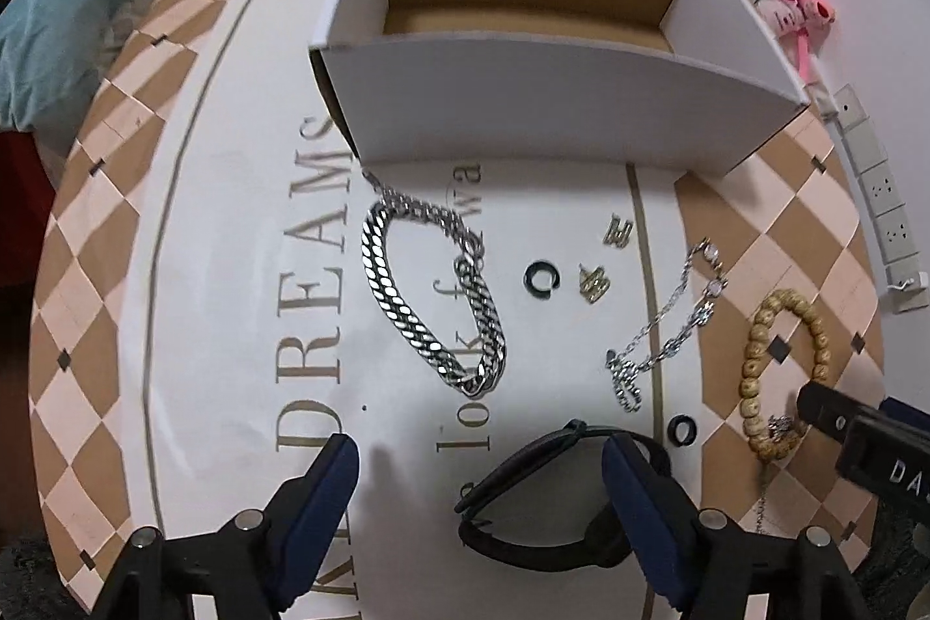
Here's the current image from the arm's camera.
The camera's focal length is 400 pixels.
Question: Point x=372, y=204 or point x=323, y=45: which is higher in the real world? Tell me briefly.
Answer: Of point x=372, y=204 and point x=323, y=45, point x=323, y=45 is higher.

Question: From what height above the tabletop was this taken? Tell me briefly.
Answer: The camera is 14.7 centimetres above the tabletop.

